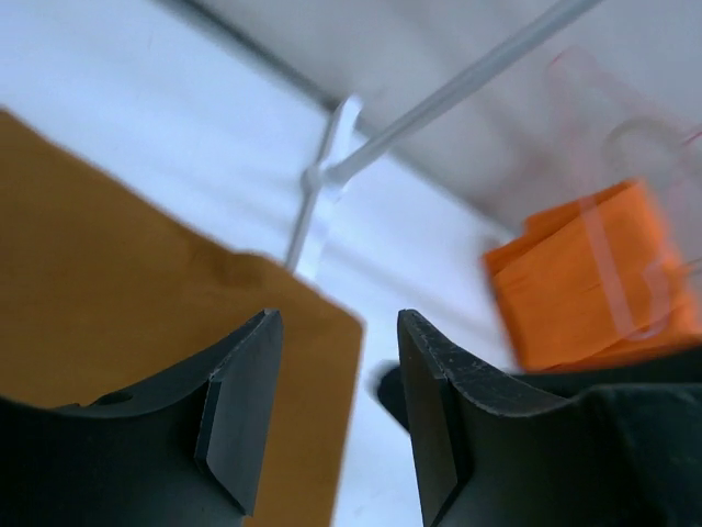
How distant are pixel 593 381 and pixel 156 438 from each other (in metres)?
0.155

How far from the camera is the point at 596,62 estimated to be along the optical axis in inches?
24.73

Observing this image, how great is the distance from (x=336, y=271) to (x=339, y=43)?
337 mm

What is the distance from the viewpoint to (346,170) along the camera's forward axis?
0.552 metres

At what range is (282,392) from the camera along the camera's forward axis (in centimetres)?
39.2

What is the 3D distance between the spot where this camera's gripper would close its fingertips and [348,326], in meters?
0.321

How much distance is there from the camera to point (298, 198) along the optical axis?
553mm

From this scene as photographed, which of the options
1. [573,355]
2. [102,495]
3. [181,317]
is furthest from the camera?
[573,355]

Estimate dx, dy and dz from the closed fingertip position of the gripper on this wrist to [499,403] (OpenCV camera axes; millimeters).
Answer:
(29, 5, -83)

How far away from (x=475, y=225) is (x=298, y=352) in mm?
545

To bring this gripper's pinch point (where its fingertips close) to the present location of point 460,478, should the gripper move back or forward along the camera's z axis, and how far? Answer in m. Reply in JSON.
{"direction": "back", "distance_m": 0.083}

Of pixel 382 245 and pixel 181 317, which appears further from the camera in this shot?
pixel 382 245

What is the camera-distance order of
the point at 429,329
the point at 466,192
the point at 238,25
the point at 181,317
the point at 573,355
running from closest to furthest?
the point at 429,329 → the point at 181,317 → the point at 238,25 → the point at 573,355 → the point at 466,192

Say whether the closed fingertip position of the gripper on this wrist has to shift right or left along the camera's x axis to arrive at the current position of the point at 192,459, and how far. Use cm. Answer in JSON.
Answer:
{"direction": "left", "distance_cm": 2.1}

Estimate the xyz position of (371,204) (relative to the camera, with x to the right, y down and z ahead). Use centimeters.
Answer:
(2.6, -9.8, 65.0)

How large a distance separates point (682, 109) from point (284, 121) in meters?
0.642

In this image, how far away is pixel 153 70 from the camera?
0.481 meters

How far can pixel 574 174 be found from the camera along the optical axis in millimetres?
832

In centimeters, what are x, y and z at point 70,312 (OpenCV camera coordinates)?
(-20.4, 3.1, 30.5)

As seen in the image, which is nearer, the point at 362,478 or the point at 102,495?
the point at 102,495

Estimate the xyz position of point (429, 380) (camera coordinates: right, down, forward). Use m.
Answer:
(0.016, 0.023, 0.090)

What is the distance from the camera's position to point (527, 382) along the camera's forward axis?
164mm

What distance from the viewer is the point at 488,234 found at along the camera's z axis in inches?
34.11

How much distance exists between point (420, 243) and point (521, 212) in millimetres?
367

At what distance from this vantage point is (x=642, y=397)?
1.29 inches

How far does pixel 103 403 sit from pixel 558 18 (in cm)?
44.3

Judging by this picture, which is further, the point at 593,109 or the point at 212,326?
the point at 593,109
